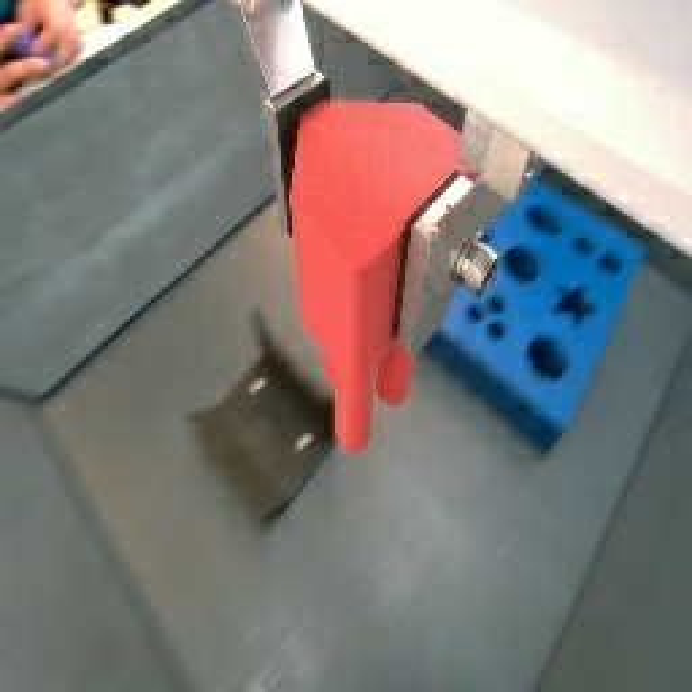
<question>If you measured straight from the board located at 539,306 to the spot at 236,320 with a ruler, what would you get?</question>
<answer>About 35.9 centimetres.</answer>
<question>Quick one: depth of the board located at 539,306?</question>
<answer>About 46.9 centimetres.</answer>
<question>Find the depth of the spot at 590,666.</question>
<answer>About 35.8 centimetres.</answer>
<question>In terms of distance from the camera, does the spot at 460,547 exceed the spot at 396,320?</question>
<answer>Yes.</answer>
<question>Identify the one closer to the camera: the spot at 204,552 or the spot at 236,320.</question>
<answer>The spot at 204,552.</answer>
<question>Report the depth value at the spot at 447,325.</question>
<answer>About 46.0 centimetres.</answer>
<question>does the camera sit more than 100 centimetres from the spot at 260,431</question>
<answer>No.</answer>
